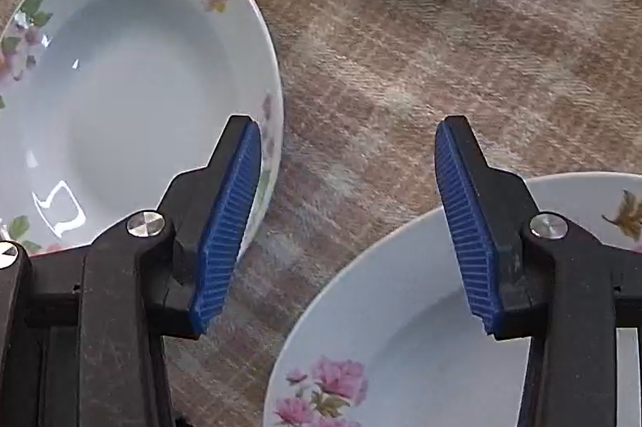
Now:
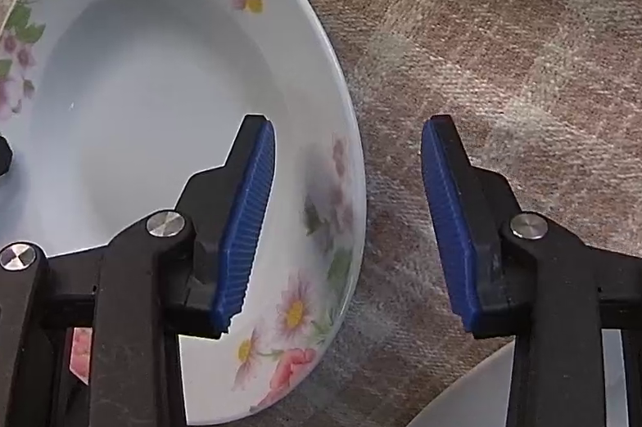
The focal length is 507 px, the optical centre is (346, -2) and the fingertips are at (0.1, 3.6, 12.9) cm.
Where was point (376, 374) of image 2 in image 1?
[285, 292]
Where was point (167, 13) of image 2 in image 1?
[154, 10]
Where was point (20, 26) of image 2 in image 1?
[30, 12]
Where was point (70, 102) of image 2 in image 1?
[67, 75]
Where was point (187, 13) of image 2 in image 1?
[170, 11]
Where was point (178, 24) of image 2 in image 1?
[162, 19]
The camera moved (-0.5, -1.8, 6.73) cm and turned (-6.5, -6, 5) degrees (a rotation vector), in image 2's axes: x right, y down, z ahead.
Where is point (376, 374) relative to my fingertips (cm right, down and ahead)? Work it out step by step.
Match in image 1: (285, 292)
Lens distortion: too large to triangulate
Estimated depth ≈ 12.5 cm
Right of the camera ≈ 0.9 cm
Down from the camera ≈ 11.6 cm
Offset = (right, down, depth) − fingertips = (0.9, 11.6, 12.5) − (0.1, 3.6, 12.9) = (0.8, 8.0, -0.4) cm
Between the fingers? no
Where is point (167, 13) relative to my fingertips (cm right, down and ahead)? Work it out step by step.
Match in image 1: (154, 10)
Lens distortion: too large to triangulate
Estimated depth ≈ 16.9 cm
Right of the camera ≈ -6.3 cm
Down from the camera ≈ 0.5 cm
Offset = (right, down, depth) − fingertips = (-6.3, 0.5, 16.9) − (0.1, 3.6, 12.9) = (-6.4, -3.1, 4.0) cm
Between the fingers? no
